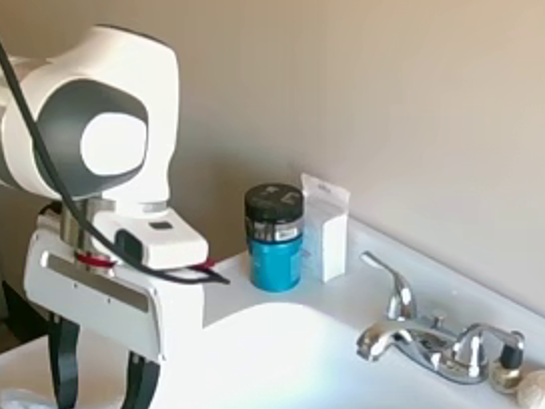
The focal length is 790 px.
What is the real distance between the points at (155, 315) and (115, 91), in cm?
17.7
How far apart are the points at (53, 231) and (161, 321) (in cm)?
15.7
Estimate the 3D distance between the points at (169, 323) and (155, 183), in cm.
11.8
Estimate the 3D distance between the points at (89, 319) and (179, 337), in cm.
10.2
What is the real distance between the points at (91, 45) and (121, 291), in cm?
19.7
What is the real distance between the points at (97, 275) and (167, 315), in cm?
9.5
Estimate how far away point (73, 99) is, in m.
0.532
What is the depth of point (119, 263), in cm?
63.9
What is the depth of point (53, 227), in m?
0.706
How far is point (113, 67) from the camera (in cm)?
58.1
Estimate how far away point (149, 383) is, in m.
0.688
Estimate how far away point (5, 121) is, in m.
0.531
